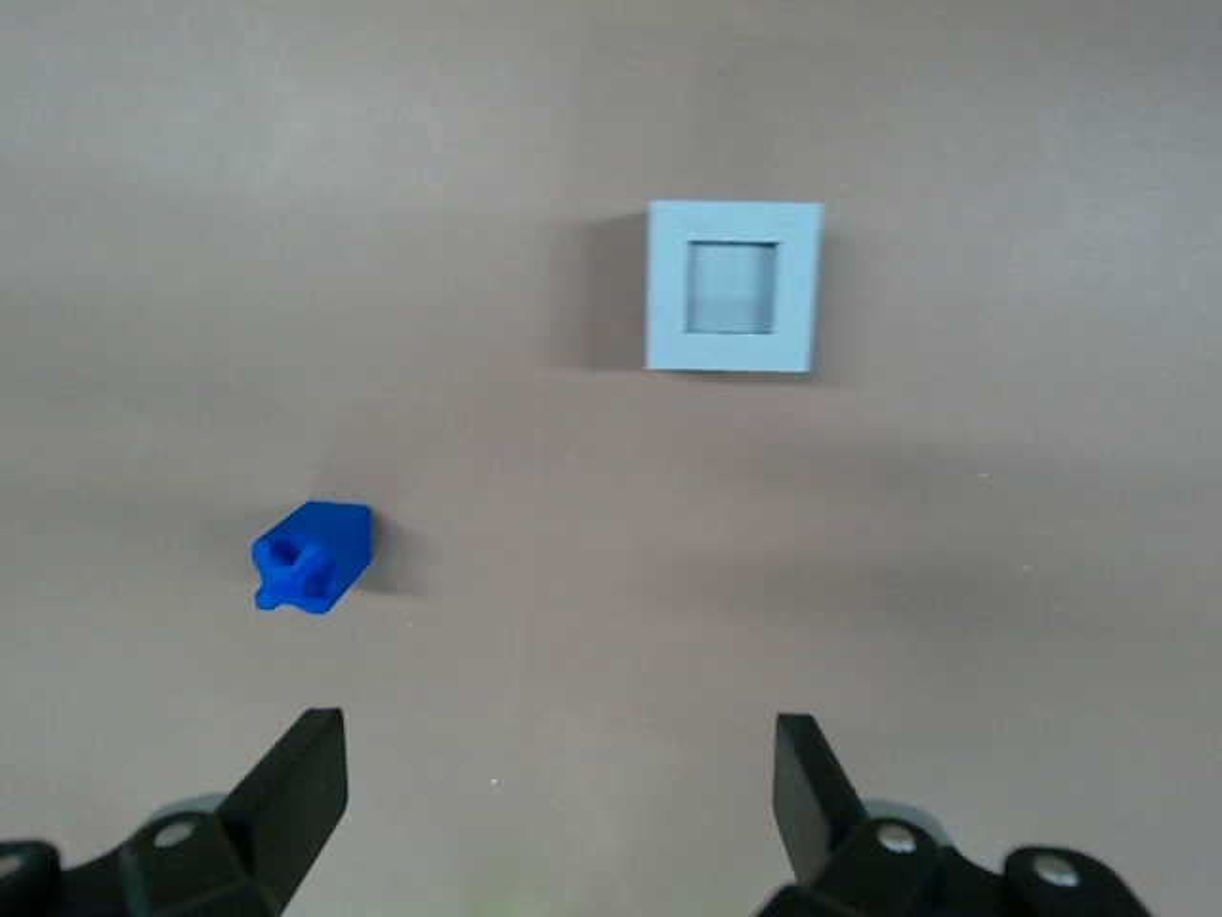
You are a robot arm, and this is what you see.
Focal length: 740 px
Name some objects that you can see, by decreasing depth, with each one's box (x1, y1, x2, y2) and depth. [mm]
1. blue plastic block: [252, 501, 372, 615]; 439 mm
2. blue plastic block: [645, 201, 823, 373]; 411 mm

